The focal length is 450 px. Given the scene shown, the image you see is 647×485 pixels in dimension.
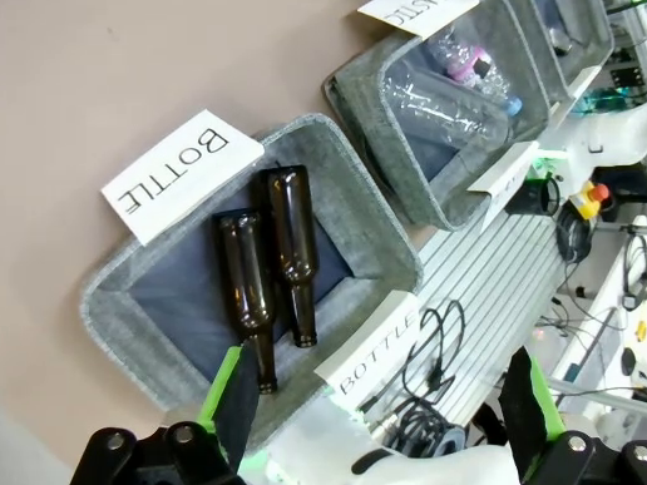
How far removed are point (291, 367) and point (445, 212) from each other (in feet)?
0.852

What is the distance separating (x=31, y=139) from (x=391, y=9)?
391mm

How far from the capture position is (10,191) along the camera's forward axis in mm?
344

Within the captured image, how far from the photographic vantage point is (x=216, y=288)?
0.448 meters

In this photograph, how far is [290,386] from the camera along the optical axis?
45.8 centimetres

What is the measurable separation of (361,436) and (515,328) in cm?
49.7

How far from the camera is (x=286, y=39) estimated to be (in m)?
0.456

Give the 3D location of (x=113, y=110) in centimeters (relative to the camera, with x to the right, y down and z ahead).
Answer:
(-19.8, -12.5, 38.4)

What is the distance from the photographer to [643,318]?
1.058 m

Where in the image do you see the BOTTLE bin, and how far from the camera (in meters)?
[136,285], 0.402 meters

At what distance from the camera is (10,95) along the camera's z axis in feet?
1.090

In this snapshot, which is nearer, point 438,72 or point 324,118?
point 324,118

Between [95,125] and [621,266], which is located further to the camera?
[621,266]

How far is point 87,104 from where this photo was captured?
1.218 feet

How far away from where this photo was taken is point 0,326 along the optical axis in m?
0.344

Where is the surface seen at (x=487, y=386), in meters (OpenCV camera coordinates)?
(0.333, 0.294, 0.849)

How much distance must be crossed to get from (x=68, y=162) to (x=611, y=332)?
1.140m

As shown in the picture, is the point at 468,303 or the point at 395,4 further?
the point at 468,303
